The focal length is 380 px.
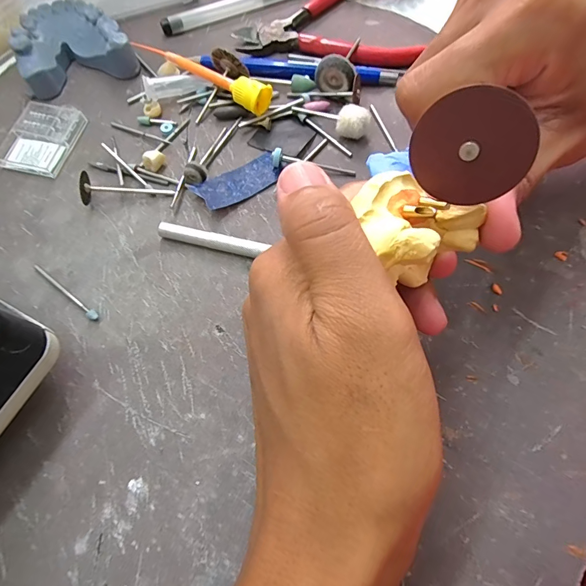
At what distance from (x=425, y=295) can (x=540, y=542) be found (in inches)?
4.18

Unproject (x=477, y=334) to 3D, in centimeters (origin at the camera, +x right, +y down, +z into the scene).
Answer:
(8.7, 1.9, 18.0)

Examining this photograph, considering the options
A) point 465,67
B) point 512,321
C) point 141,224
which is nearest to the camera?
point 465,67

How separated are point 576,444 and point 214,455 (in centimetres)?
15.2

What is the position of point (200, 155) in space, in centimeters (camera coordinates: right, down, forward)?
(-5.3, -7.9, 22.0)

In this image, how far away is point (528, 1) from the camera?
11.7 centimetres

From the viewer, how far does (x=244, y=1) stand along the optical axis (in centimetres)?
26.4

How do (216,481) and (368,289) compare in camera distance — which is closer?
(368,289)

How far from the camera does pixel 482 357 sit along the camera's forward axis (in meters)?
0.175

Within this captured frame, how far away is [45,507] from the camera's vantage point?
0.151 metres

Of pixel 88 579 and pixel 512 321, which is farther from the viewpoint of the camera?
pixel 512 321

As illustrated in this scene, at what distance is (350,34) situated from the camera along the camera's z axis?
26.3 cm

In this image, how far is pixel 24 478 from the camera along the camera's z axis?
155 mm

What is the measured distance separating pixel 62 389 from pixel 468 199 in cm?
17.9

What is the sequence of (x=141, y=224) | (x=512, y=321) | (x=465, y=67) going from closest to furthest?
(x=465, y=67) < (x=512, y=321) < (x=141, y=224)

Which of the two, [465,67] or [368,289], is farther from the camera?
[465,67]

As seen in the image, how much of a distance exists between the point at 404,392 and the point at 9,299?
18.9 centimetres

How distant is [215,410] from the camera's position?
0.167 meters

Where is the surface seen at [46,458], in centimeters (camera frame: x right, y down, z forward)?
(-10.3, 6.9, 15.8)

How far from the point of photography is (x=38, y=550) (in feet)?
0.477

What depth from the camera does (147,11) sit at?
26.4cm

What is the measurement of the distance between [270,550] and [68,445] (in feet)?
0.354

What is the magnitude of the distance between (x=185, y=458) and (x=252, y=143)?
16.9 cm
